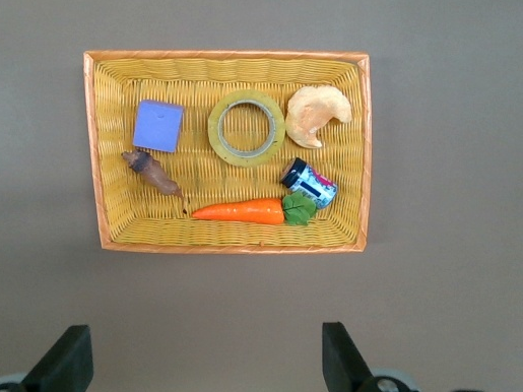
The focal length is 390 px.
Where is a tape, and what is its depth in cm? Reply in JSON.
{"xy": [235, 156], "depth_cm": 57.3}
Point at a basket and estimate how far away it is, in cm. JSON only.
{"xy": [144, 220], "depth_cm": 62.1}
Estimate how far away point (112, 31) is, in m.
0.591
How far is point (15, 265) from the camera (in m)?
0.646
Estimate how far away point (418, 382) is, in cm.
68.1
